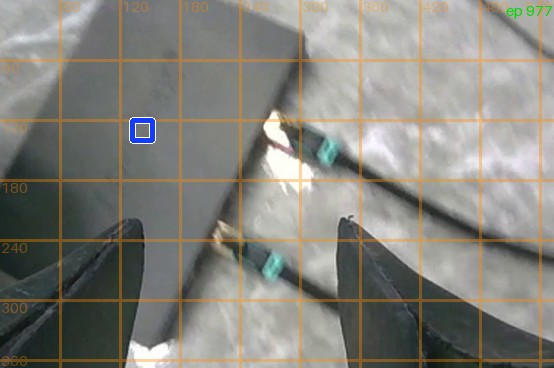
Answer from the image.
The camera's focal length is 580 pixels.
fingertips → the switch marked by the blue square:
130 millimeters
